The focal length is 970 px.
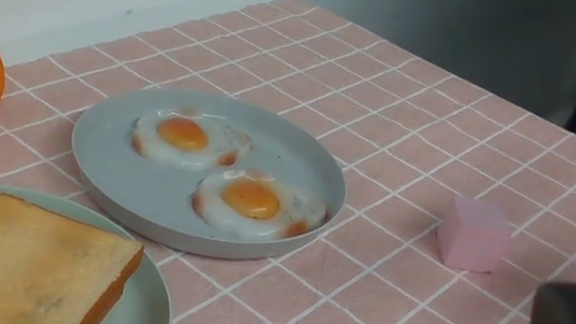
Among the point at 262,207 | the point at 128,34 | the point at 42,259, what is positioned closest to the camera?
the point at 42,259

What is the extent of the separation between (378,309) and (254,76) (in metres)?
0.294

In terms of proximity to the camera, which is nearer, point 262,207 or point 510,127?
point 262,207

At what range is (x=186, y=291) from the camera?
1.833 feet

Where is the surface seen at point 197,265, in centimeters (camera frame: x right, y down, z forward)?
(-5.4, 6.2, 58.3)

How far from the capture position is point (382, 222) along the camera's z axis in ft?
2.221

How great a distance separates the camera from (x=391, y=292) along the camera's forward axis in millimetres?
613

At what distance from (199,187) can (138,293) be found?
0.120 m

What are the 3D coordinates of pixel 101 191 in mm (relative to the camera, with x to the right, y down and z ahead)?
(-113, 18, 583)

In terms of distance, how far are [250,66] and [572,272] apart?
318 millimetres

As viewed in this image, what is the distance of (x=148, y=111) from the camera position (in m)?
0.697

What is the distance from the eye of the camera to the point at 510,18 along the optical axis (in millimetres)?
1526

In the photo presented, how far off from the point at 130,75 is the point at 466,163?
27.8cm

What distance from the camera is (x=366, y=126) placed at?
803 mm

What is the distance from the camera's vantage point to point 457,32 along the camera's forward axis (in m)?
1.387

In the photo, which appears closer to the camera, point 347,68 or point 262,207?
point 262,207

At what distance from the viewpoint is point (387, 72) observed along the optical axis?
0.922 meters

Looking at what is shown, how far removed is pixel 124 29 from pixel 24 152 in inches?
8.78

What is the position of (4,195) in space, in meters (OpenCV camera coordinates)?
(-0.151, 0.018, 0.511)

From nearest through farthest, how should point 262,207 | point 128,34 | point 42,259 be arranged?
point 42,259 → point 262,207 → point 128,34

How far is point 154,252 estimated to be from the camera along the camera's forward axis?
22.93 inches

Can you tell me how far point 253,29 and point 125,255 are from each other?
1.529ft
